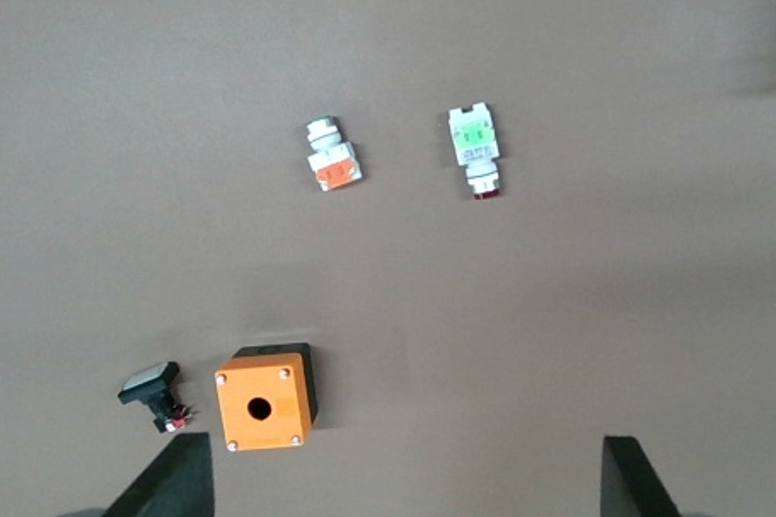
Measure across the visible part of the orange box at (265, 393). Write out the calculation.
True span ~ 9.1 cm
Edge pixels: (262, 348), (270, 448)
Span in pixels = sqrt((270 - 262)**2 + (448 - 348)**2) = 100 px
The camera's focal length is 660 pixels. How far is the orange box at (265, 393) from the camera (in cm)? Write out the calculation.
Depth = focal length * true span / span in pixels = 660 * 9.1 / 100 = 60.1 cm
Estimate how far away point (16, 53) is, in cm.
60.7
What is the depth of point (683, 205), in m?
0.62
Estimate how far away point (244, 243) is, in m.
0.63
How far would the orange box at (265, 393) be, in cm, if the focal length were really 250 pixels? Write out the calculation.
Depth = focal length * true span / span in pixels = 250 * 9.1 / 100 = 22.8 cm
